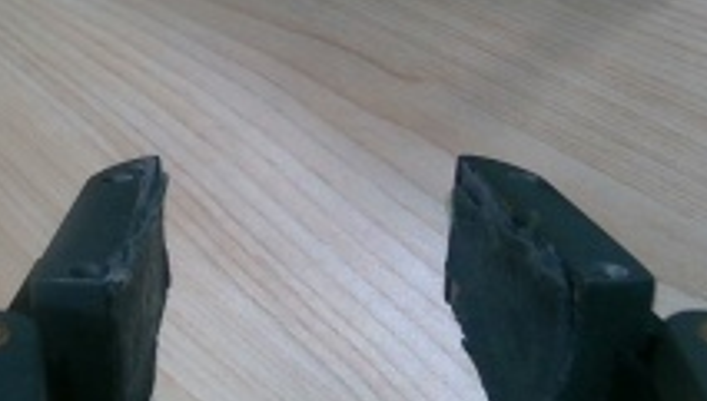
* **the surface at <363, 134> range from camera:** 0.218 meters.
* **the surface at <370, 336> to the surface at <190, 280> dist:** 0.054 meters.
* **Distance (the surface at <363, 134>, the surface at <662, 187>):** 0.080 meters.
* **depth reading for the surface at <370, 336>:** 0.186 meters.
* **the surface at <575, 61>–the surface at <413, 233> distance:** 0.071 meters.
* **the surface at <413, 233> camera depth:** 0.198 meters.
* **the surface at <406, 220> range from camera:** 0.200 meters.
* **the surface at <575, 61> z-depth:** 0.217 meters.
